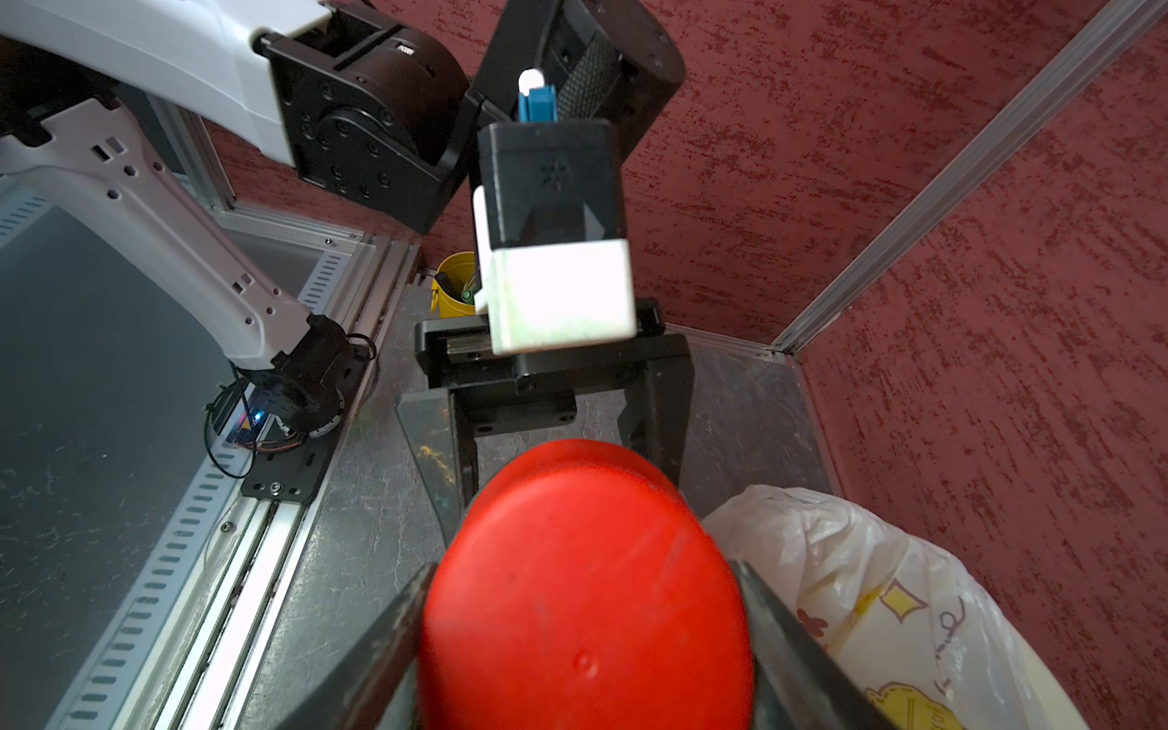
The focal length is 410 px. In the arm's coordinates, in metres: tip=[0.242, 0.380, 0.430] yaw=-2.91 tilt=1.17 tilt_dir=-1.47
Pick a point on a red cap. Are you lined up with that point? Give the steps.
Red cap: at (586, 619)
Where the gripper would land, going straight down: (579, 591)
Gap right in the picture ≈ -0.005 m
Gap up in the picture ≈ -0.009 m
Picture right, in the arm's axes = (cos(yaw), sin(yaw)) = (cos(-2.91), sin(-2.91)) = (-0.973, -0.230)
Picture up, in the arm's axes = (-sin(yaw), cos(yaw)) = (0.230, -0.973)
Move = gap right · picture right + gap up · picture up = -0.005 · (-0.973, -0.230) + (-0.009) · (0.230, -0.973) = (0.003, 0.010) m
Goal = tip + move = (0.242, 0.380) + (0.003, 0.010) = (0.245, 0.390) m
Length of the move = √(0.003² + 0.010²) = 0.010 m
Lined up (within 0.02 m)? 0.010 < 0.02, so yes
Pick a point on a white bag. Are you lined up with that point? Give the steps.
White bag: at (886, 599)
Where the gripper would land, going straight down: (579, 591)
Gap right in the picture ≈ 0.245 m
Gap up in the picture ≈ 0.035 m
Picture right, in the arm's axes = (cos(yaw), sin(yaw)) = (cos(-2.91), sin(-2.91)) = (-0.973, -0.230)
Picture up, in the arm's axes = (-sin(yaw), cos(yaw)) = (0.230, -0.973)
Move = gap right · picture right + gap up · picture up = 0.245 · (-0.973, -0.230) + 0.035 · (0.230, -0.973) = (-0.230, -0.090) m
Goal = tip + move = (0.242, 0.380) + (-0.230, -0.090) = (0.012, 0.290) m
Length of the move = √((-0.230)² + (-0.090)²) = 0.247 m
Lined up (within 0.02 m)? 0.247 ≥ 0.02, so no
